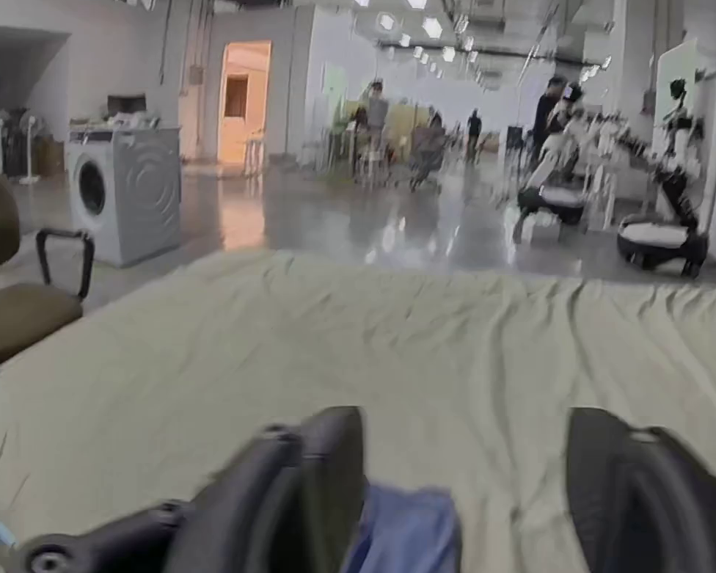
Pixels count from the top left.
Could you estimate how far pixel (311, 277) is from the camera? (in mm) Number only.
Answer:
1164
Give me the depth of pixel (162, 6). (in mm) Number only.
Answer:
6263
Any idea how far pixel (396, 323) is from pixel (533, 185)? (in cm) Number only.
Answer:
365
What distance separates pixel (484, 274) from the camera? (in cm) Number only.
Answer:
120
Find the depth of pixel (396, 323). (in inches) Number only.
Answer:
36
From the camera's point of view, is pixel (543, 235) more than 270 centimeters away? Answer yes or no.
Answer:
yes
